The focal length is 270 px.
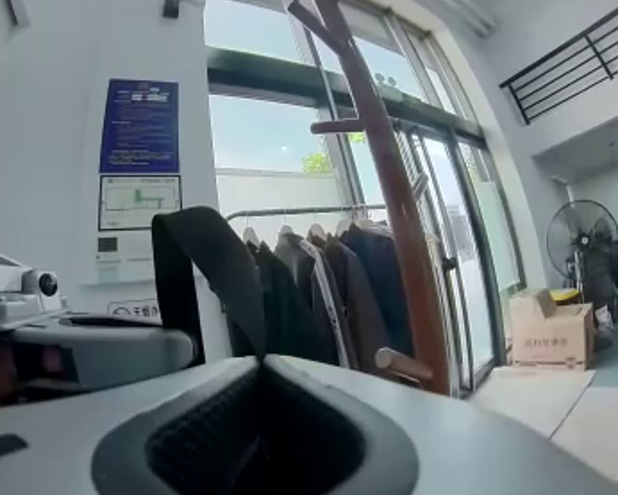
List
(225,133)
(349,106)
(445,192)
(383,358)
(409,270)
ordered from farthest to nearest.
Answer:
1. (445,192)
2. (349,106)
3. (225,133)
4. (409,270)
5. (383,358)

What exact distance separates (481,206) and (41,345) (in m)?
3.37

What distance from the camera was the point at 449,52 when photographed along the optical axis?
129.03 inches

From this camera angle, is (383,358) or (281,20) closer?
(383,358)

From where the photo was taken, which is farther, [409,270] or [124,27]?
[124,27]

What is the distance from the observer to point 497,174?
10.213ft

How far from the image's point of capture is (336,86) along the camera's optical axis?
183.3 centimetres

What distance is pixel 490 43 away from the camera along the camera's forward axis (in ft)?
11.79

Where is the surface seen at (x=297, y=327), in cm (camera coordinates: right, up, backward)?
(-3.0, -23.4, -77.2)

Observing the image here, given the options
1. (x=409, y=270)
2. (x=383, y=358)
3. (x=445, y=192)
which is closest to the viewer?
(x=383, y=358)

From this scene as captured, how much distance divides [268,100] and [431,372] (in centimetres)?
181.3

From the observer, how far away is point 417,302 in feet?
0.86

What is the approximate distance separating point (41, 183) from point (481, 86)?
14.816ft

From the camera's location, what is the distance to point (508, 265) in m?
2.87

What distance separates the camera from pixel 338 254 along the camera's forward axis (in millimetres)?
964

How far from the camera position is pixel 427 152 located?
228.0 cm

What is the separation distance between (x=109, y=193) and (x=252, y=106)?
1.13 meters

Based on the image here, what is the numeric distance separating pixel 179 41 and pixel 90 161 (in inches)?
30.12

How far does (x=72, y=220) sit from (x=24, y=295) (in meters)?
0.83

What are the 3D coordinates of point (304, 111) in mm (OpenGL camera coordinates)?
(-12, 957, -1776)

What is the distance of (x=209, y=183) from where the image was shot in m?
0.97

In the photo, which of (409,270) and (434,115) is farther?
(434,115)

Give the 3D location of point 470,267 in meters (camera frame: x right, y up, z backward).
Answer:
(1.494, -0.193, -2.375)
